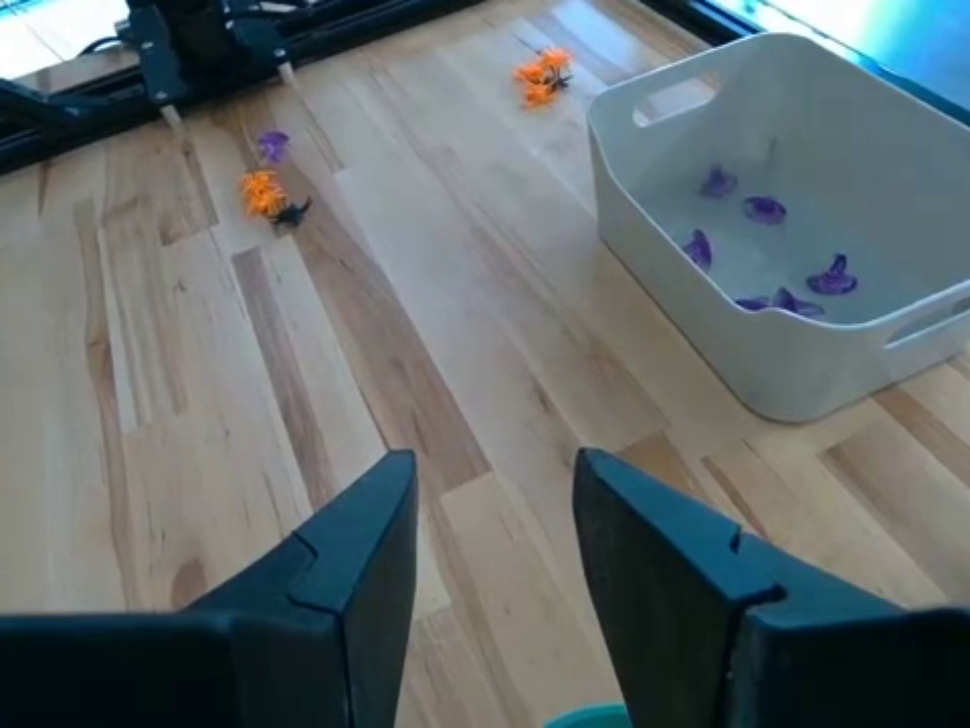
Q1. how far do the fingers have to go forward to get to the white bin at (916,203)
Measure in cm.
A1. 24.3 centimeters

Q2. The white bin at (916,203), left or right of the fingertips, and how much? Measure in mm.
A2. 230 millimeters right

